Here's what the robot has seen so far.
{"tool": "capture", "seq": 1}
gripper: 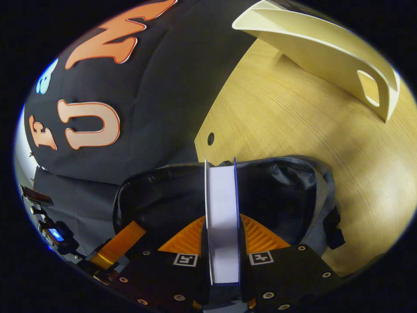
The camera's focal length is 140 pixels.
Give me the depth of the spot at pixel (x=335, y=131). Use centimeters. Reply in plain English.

Seen from the camera, the spot at pixel (x=335, y=131) lies at a depth of 14.9 cm.

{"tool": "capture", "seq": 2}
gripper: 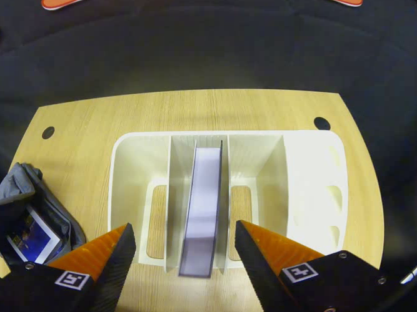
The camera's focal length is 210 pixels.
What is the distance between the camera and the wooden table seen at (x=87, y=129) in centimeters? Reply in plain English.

Measured from the camera, the wooden table seen at (x=87, y=129) is 51.1 cm away.

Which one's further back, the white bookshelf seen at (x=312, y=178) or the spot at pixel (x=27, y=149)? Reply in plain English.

From the camera's viewpoint, the farther of the white bookshelf seen at (x=312, y=178) and the spot at pixel (x=27, y=149) is the spot at pixel (x=27, y=149).

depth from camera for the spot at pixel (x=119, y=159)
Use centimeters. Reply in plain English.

The spot at pixel (x=119, y=159) sits 27.9 cm from the camera.

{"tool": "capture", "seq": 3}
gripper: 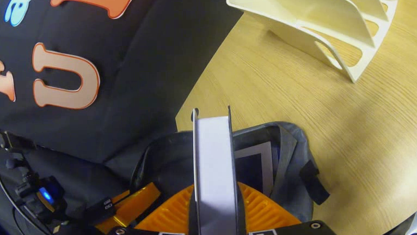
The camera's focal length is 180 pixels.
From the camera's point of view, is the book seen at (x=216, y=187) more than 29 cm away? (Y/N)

N

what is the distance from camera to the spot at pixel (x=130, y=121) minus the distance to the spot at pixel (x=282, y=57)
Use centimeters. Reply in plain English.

The additional distance from the camera to the spot at pixel (x=130, y=121), beyond the spot at pixel (x=282, y=57), is 38.9 cm.

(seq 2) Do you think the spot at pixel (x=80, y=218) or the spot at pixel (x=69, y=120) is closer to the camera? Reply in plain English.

The nearer to the camera, of the spot at pixel (x=80, y=218) and the spot at pixel (x=69, y=120), is the spot at pixel (x=80, y=218).

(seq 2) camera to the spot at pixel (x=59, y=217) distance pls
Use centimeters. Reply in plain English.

Relative to the camera, the spot at pixel (x=59, y=217) sits at a depth of 36.4 cm.

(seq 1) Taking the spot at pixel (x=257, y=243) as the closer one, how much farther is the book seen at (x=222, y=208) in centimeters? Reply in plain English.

From the viewpoint, the book seen at (x=222, y=208) is farther than the spot at pixel (x=257, y=243) by approximately 5.9 cm.

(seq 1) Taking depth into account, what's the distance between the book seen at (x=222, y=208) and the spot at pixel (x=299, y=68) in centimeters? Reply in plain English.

The direct distance between the book seen at (x=222, y=208) and the spot at pixel (x=299, y=68) works out to 34.7 cm.

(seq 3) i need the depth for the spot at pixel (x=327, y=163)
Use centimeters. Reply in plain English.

The image puts the spot at pixel (x=327, y=163) at a depth of 22.3 cm.

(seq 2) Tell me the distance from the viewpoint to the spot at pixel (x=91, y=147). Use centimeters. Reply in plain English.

From the lens, the spot at pixel (x=91, y=147) is about 47.9 cm away.

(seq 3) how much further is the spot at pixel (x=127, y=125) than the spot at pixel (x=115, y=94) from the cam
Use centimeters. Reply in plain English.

From the camera, the spot at pixel (x=127, y=125) is more distant than the spot at pixel (x=115, y=94) by 14.5 cm.

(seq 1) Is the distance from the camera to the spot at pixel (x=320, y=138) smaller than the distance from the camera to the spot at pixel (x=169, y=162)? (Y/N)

Y

